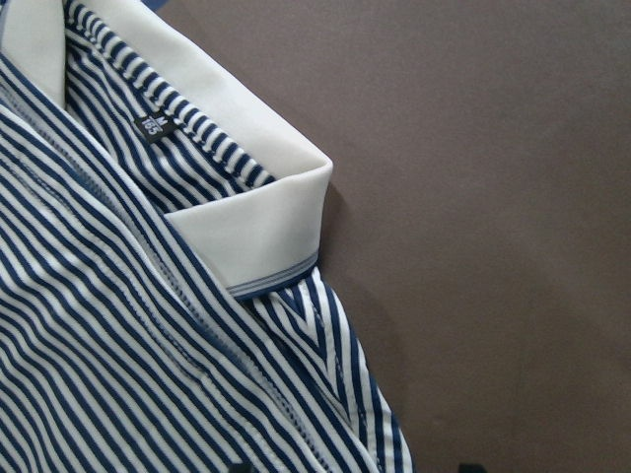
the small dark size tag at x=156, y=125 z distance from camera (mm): 195
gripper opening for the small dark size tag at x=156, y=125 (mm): 13
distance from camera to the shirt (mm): 179
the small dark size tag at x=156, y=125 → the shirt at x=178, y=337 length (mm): 90
